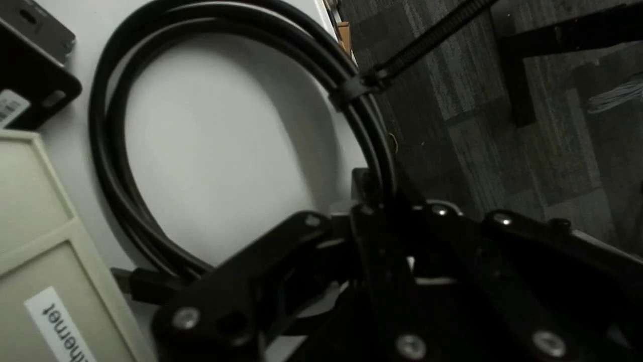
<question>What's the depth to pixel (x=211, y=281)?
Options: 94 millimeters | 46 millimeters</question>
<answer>94 millimeters</answer>
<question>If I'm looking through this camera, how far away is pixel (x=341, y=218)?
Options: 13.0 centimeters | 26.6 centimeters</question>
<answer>13.0 centimeters</answer>
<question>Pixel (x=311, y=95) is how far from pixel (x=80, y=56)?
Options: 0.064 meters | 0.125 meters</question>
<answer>0.125 meters</answer>
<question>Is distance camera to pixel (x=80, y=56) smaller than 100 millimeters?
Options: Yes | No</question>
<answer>No</answer>
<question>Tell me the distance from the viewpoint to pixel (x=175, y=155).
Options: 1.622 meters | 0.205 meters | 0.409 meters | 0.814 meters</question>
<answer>0.205 meters</answer>
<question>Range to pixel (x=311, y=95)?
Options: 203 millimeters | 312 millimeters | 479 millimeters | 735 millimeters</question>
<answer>203 millimeters</answer>
